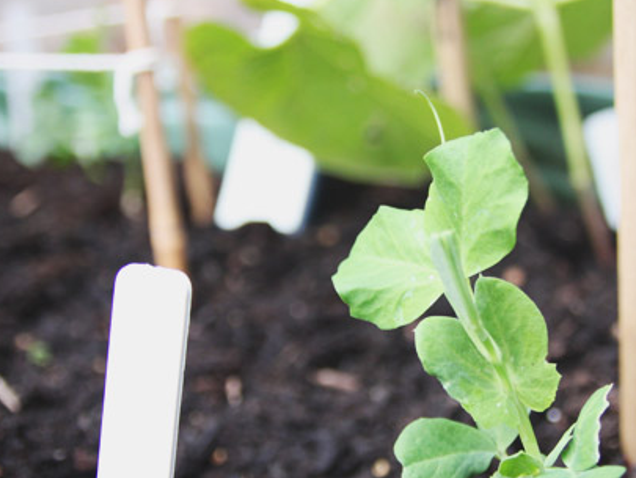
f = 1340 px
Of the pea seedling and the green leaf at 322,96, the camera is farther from the green leaf.
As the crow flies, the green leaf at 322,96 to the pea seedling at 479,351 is 10.3 inches.
